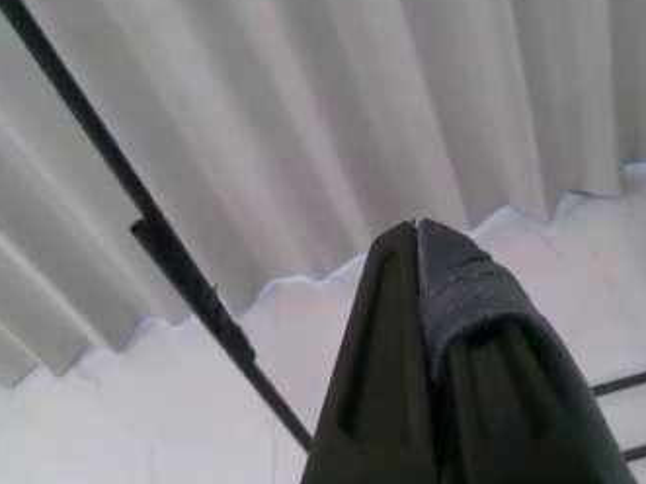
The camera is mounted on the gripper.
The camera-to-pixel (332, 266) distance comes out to 1.70 m.
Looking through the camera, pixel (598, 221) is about 1.52 m away.
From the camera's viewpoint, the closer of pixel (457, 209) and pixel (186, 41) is pixel (186, 41).
